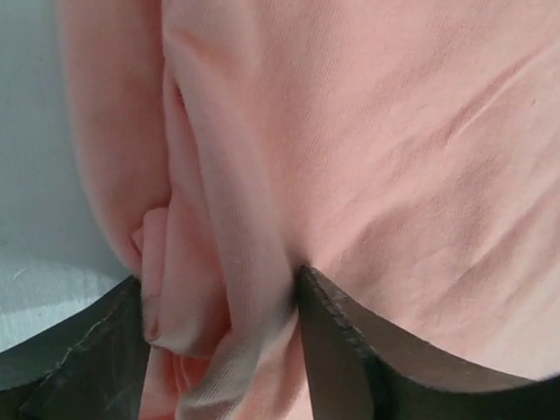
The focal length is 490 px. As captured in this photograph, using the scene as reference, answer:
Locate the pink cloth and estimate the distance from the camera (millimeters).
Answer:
[446,113], 169 millimeters

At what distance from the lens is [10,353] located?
0.255ft

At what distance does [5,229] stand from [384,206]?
0.119 m

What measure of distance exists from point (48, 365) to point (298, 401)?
108mm

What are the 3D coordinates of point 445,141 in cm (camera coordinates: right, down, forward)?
(5.6, -2.4, 17.4)

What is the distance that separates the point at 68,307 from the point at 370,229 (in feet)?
0.334

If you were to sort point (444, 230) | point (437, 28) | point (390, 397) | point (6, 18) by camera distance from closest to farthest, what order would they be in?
1. point (390, 397)
2. point (6, 18)
3. point (437, 28)
4. point (444, 230)

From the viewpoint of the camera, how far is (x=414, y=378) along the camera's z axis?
2.63 inches

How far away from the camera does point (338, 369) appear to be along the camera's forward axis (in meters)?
0.094

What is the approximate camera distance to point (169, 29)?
0.358 ft

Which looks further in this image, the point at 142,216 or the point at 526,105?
the point at 526,105

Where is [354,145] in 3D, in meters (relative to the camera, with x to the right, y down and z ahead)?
(0.022, -0.020, 0.151)

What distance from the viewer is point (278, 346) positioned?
149 mm

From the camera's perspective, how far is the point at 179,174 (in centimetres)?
12.6

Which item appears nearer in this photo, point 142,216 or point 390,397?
point 390,397

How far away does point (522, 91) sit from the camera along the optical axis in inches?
7.28

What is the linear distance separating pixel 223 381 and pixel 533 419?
11.2 centimetres

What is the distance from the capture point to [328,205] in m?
0.154
